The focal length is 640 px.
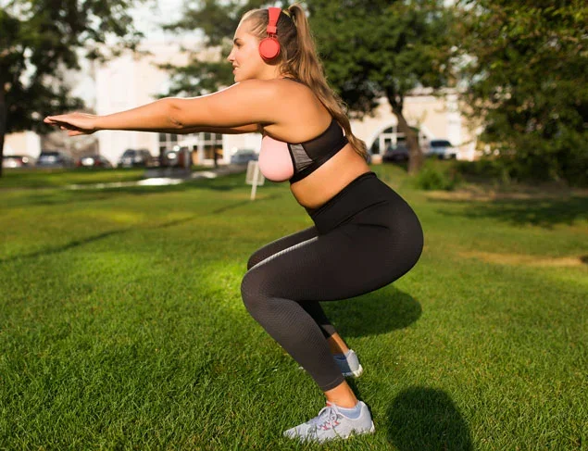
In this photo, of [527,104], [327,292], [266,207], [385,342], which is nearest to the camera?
[327,292]

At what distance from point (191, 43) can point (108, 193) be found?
37.5 meters

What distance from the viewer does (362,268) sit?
265cm

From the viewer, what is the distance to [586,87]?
32.5 ft

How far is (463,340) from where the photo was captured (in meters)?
4.42

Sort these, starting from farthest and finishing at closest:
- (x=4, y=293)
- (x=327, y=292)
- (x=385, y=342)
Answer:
(x=4, y=293), (x=385, y=342), (x=327, y=292)

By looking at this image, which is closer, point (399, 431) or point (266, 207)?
point (399, 431)

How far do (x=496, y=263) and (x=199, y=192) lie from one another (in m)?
17.2

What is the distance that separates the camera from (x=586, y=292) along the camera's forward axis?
6414 millimetres

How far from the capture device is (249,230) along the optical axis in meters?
11.5

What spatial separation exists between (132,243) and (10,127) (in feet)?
113

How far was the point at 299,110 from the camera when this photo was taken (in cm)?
254

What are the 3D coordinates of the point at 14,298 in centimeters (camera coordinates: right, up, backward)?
(-235, -62, -538)

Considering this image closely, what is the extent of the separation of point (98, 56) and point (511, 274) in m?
27.5

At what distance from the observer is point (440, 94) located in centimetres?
2044

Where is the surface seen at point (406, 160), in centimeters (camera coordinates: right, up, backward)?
(893, 513, -5059)

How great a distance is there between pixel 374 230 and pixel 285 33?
0.91 m

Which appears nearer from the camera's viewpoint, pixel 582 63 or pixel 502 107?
pixel 582 63

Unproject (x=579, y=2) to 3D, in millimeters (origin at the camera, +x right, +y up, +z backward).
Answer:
(3226, 2524, -7238)

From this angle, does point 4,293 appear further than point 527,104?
No

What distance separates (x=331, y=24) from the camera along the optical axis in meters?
27.8

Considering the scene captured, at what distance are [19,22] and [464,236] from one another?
80.5ft

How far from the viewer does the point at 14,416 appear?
297cm
